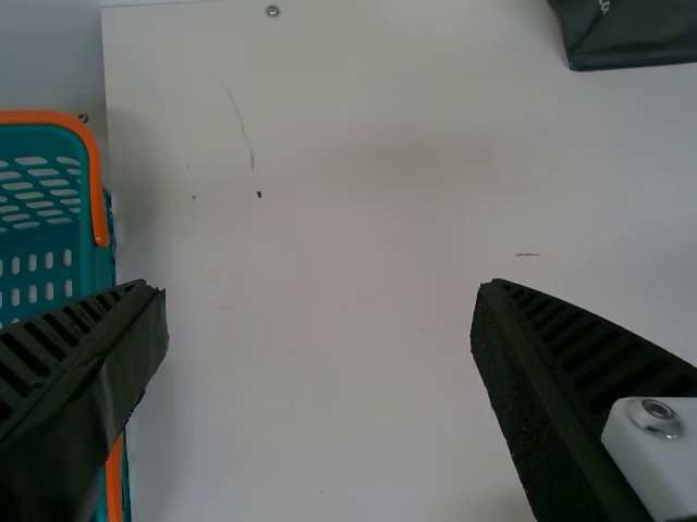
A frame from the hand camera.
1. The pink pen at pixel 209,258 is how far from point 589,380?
I can't find the pink pen in this picture.
2. Find the distance between point 254,400 and point 270,434.
Estimated: 29 millimetres.
3. Locate the basket and estimate the distance from the camera (millimetres).
92,186, 311 millimetres
4. what is distance of point 9,353 to the camera
That's 80 millimetres.
